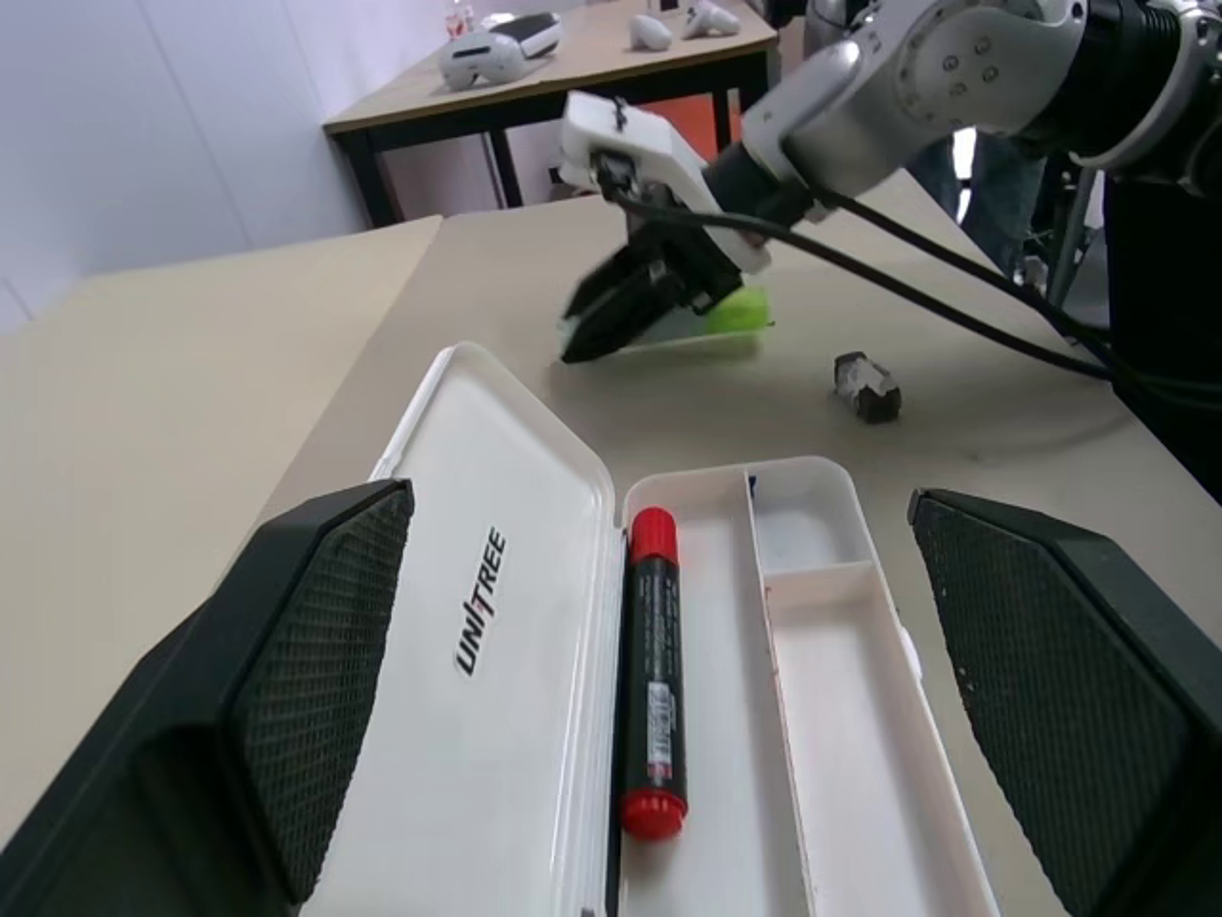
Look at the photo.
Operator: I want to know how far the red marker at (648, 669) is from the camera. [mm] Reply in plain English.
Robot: The distance between the lens and the red marker at (648, 669) is 212 mm.
